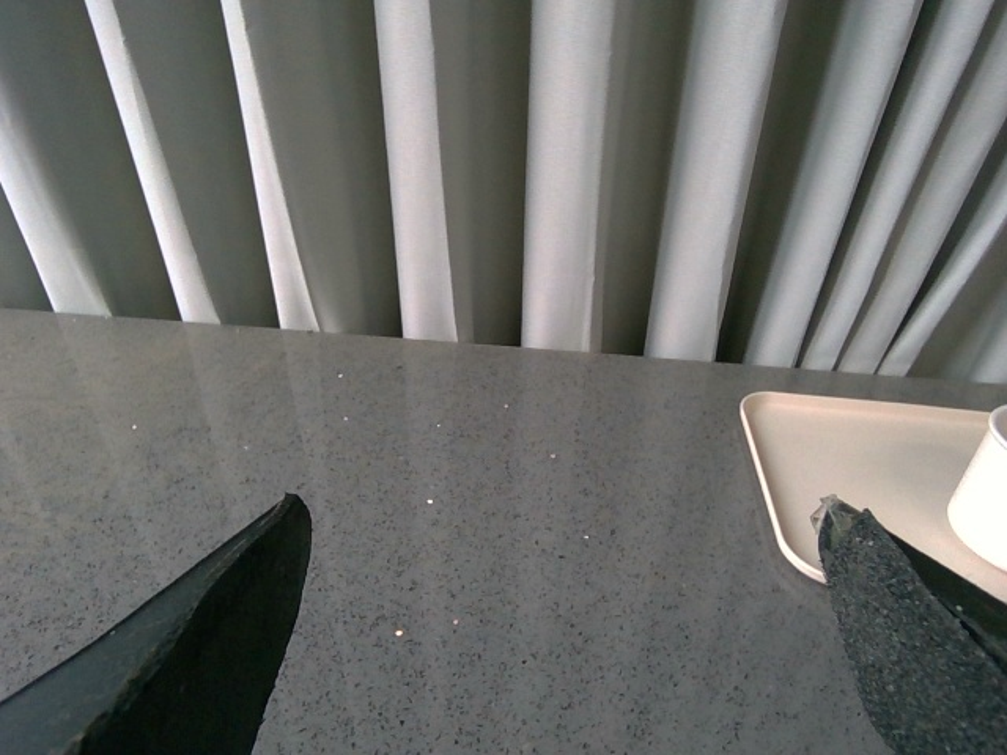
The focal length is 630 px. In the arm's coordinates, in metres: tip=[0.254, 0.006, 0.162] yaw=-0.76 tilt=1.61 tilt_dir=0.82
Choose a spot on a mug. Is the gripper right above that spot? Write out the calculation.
Mug: at (984, 488)
Where the gripper would land: below the picture
Offset right in the picture ≈ 0.300 m
Offset up in the picture ≈ 0.240 m
Picture right, in the arm's axes = (cos(yaw), sin(yaw)) = (cos(-0.76), sin(-0.76)) = (0.725, -0.689)
Picture up, in the arm's axes = (-sin(yaw), cos(yaw)) = (0.689, 0.725)
Move = offset right × picture right + offset up × picture up = 0.300 × (0.725, -0.689) + 0.240 × (0.689, 0.725) = (0.383, -0.033) m
New position = tip + move = (0.254, 0.006) + (0.383, -0.033) = (0.637, -0.027) m
Distance to move = √(0.383² + (-0.033)²) = 0.384 m
Lined up (within 0.02 m)? 0.384 ≥ 0.02, so no
